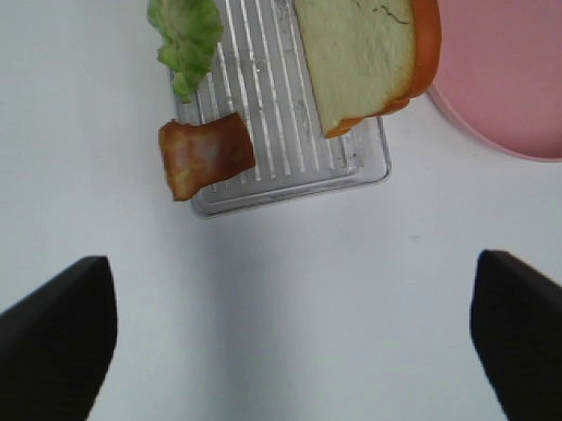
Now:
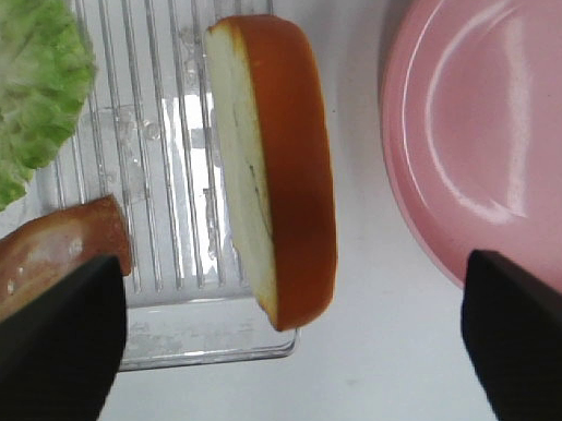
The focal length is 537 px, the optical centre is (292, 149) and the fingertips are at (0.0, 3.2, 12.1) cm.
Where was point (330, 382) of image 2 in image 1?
[399, 237]
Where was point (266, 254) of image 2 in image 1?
[401, 49]
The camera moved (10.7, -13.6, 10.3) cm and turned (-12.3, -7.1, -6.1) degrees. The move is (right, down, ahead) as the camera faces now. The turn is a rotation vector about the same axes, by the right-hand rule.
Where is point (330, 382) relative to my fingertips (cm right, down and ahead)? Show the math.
Same point in image 1: (399, 237)
Lens distortion: small
With the camera's turn undone = (399, 237) rotated by (12.3, 7.1, 6.1) degrees = (464, 137)
Disparity in y = 137 - 382 = -245 px
Pixels from centre = 137 - 149 = -12 px
Depth = (focal length × move down - pixels from centre × move ahead) / disparity = (537 × (-13.6) - (-12) × 10.3) / (-245) = (-7303.2 - (-123.6)) / (-245) = -7179.6 / (-245) = 29.3 cm
Right of the camera = (x - centre x) × depth / focal length = (330 - 292) × 29.3 / 537 = 2.1 cm
Down from the camera = (y - centre y) × depth / focal length = (382 - 149) × 29.3 / 537 = 12.7 cm
Offset = (right, down, depth) - fingertips = (2.1, 12.7, 29.3) - (0.0, 3.2, 12.1) = (2.1, 9.5, 17.2) cm
Between the fingers? no
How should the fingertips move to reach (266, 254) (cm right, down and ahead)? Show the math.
Same point in image 1: (401, 49)
Lens distortion: small
With the camera's turn undone = (401, 49) rotated by (12.3, 7.1, 6.1) degrees = (500, -66)
Disparity in y = -66 - 254 = -320 px
Pixels from centre = -66 - 149 = -215 px
Depth = (focal length × move down - pixels from centre × move ahead) / disparity = (537 × (-13.6) - (-215) × 10.3) / (-320) = (-7303.2 - (-2214.5)) / (-320) = -5088.7 / (-320) = 15.9 cm
Right of the camera = (x - centre x) × depth / focal length = (266 - 292) × 15.9 / 537 = -0.8 cm
Down from the camera = (y - centre y) × depth / focal length = (254 - 149) × 15.9 / 537 = 3.1 cm
Offset = (right, down, depth) - fingertips = (-0.8, 3.1, 15.9) - (0.0, 3.2, 12.1) = (-0.8, -0.1, 3.8) cm
Between the fingers? no
